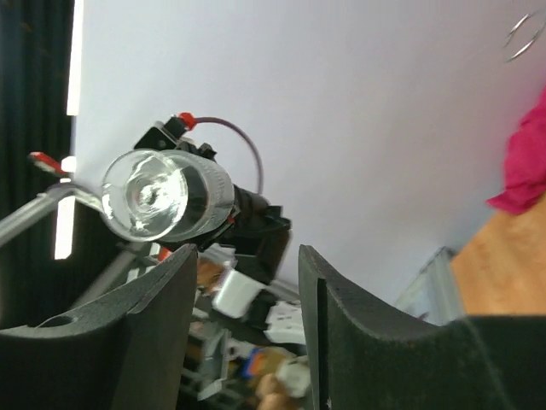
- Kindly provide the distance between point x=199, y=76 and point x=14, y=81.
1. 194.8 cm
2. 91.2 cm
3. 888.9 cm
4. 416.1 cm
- 1.
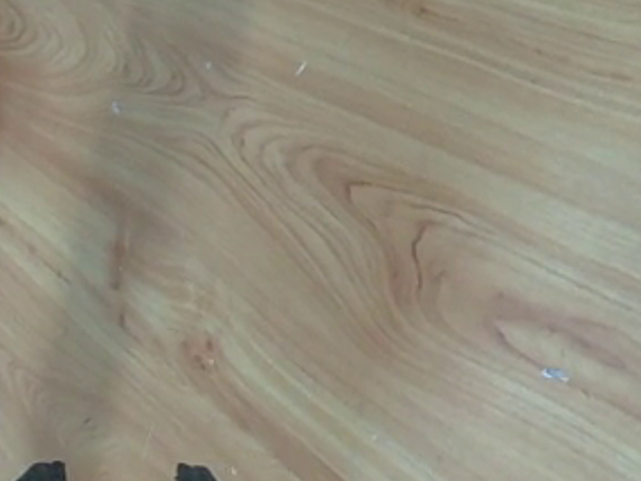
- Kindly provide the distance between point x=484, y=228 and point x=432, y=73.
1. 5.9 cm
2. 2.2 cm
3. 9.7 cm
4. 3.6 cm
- 1.
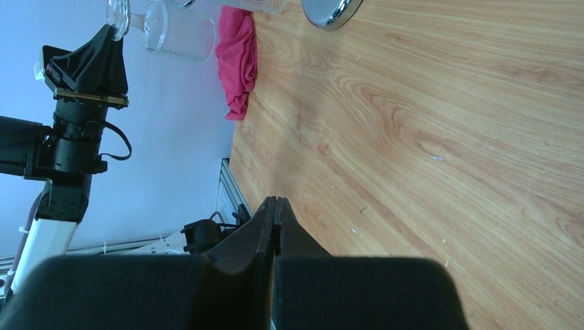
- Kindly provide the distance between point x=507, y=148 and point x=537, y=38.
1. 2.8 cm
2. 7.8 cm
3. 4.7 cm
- 2.
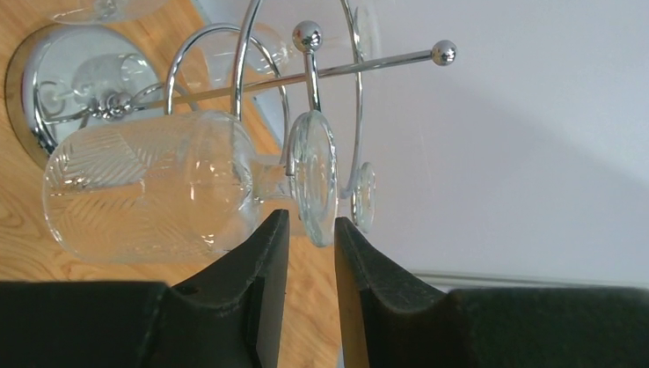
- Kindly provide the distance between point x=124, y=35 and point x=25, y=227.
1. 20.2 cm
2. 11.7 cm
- 1.
